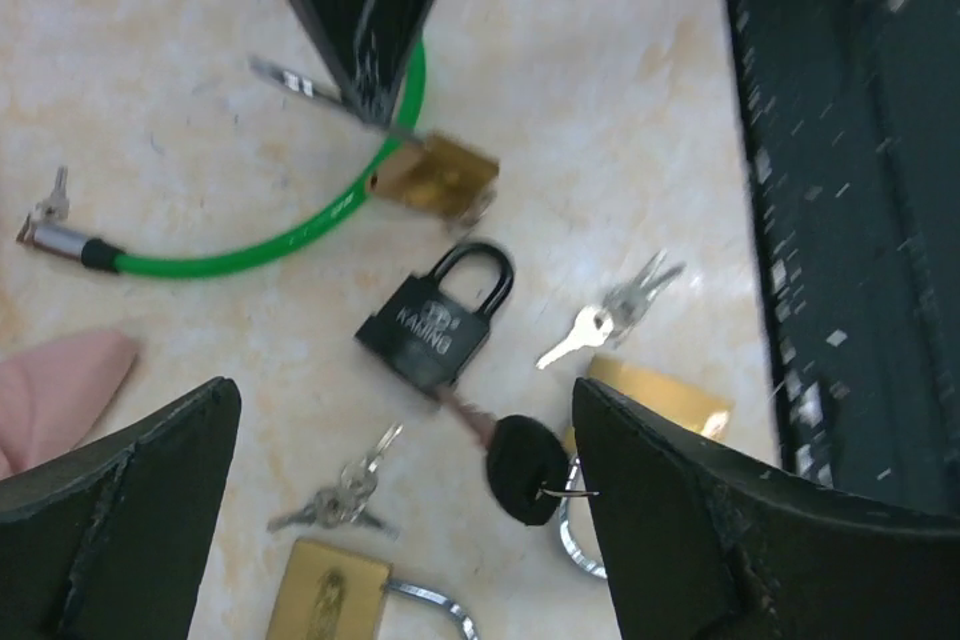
The key near (x=592, y=330) lies ahead of the gripper tips, along the gripper axis, by 10.8cm.
To center on the brass padlock near (x=338, y=583), the arm must translate left.
In the left-right direction, the key near (x=592, y=330) is displaced from the claw by 9.8cm right.
